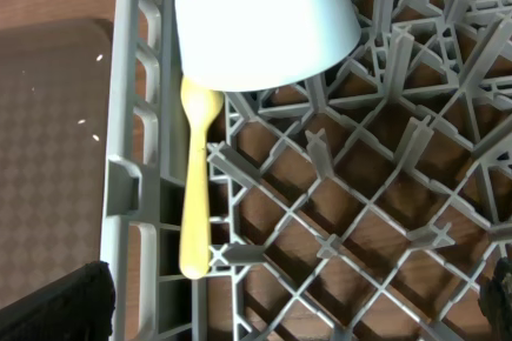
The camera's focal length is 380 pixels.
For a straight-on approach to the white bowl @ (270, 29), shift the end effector 1 centimeter to the left and 5 centimeters up.
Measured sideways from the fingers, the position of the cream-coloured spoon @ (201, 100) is 7 centimeters to the left.
